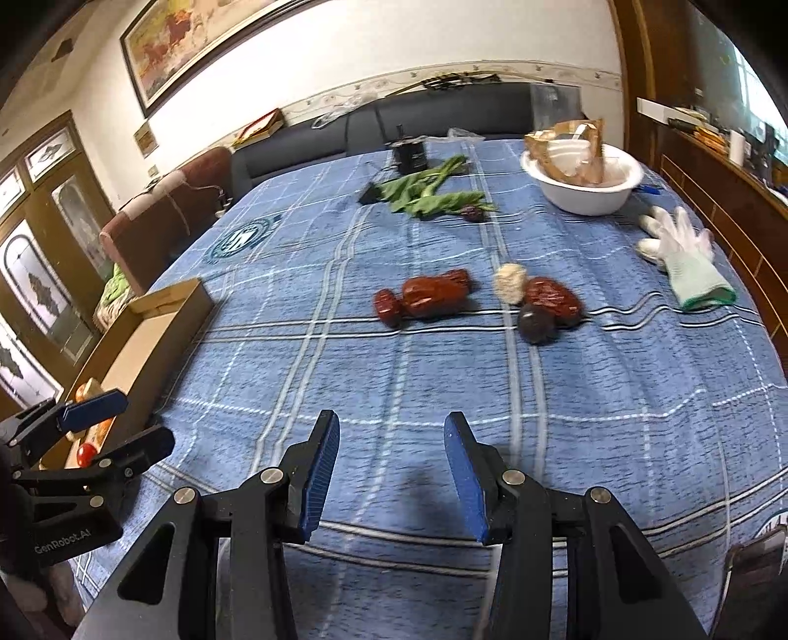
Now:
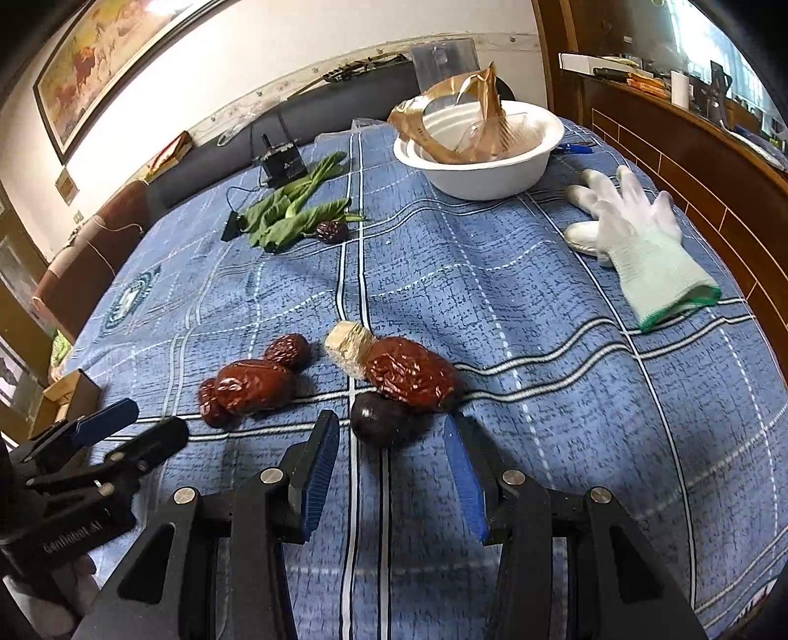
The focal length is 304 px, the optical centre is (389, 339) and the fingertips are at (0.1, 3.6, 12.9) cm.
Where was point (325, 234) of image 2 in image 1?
[469, 213]
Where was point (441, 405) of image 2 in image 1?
[572, 318]
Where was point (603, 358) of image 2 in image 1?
[660, 311]
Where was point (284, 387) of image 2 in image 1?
[457, 301]
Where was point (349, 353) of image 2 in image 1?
[515, 281]
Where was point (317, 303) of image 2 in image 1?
[475, 254]
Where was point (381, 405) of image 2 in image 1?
[540, 311]
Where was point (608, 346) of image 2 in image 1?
[663, 305]
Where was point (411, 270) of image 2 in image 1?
[539, 248]
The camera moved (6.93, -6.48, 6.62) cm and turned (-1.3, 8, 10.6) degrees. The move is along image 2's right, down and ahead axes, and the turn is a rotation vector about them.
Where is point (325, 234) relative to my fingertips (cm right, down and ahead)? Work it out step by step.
In image 1: (469, 213)
Lens distortion: too large to triangulate
Depth by eye ≈ 23.3 cm
Right of the camera ≈ -5.2 cm
Down from the camera ≈ -8.5 cm
From the fingertips = (right, down, depth) - fingertips = (-5.2, -8.5, 23.3) - (0.1, 3.6, 12.9) = (-5.3, -12.1, 10.4) cm
Between the fingers? no
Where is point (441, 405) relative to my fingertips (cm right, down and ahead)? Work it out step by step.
In image 1: (572, 318)
Lens distortion: too large to triangulate
Depth by eye ≈ 12.0 cm
Right of the camera = (x - centre x) * depth / focal length = (441 - 389) * 12.0 / 304 = 2.1 cm
Down from the camera = (y - centre y) * depth / focal length = (405 - 339) * 12.0 / 304 = 2.6 cm
From the fingertips = (right, down, depth) - fingertips = (2.1, 2.6, 12.0) - (0.1, 3.6, 12.9) = (2.0, -1.0, -0.9) cm
Between the fingers? maybe
